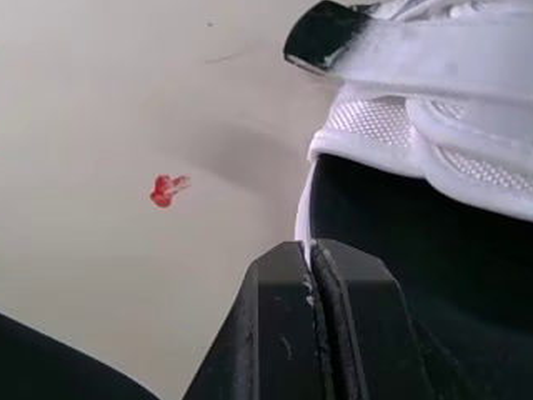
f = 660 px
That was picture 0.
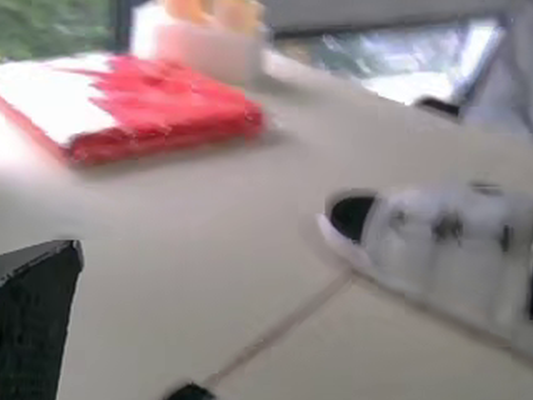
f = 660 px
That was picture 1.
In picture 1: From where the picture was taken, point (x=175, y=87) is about 625 millimetres away.
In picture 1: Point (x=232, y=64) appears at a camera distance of 733 millimetres.
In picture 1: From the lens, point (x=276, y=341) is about 356 millimetres away.
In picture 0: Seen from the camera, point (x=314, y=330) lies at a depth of 69 millimetres.
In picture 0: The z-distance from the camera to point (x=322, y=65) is 186 millimetres.
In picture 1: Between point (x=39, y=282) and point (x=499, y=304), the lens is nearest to point (x=39, y=282).
